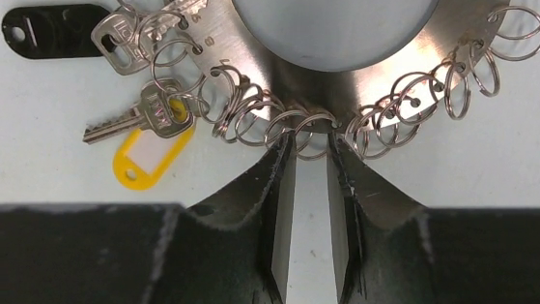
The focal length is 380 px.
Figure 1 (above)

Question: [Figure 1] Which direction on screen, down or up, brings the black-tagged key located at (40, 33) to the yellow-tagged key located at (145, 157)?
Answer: Down.

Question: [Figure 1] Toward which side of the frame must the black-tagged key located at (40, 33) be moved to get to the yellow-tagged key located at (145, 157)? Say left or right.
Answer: Right.

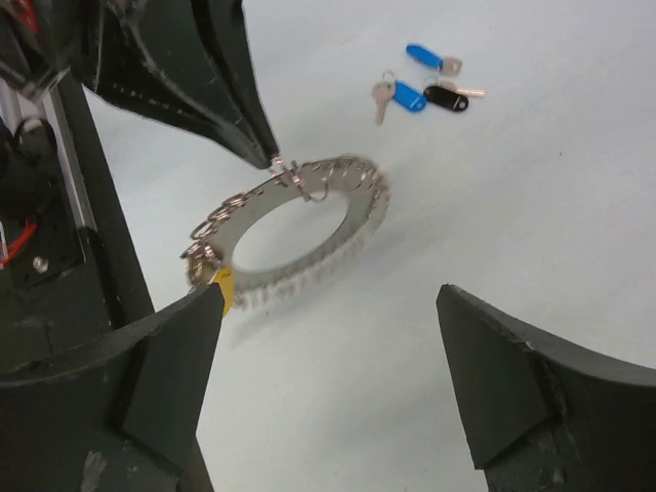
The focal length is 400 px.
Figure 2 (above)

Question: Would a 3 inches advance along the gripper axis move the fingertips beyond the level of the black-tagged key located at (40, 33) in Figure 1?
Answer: Yes.

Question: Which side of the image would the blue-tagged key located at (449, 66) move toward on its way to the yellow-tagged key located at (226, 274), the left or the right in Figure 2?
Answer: Left.

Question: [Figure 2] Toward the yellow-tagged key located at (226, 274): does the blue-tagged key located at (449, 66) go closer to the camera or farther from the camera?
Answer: Closer.

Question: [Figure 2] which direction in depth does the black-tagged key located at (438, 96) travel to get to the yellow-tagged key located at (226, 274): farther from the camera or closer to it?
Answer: Closer.

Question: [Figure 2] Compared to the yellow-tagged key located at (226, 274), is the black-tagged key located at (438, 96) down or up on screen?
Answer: Up.

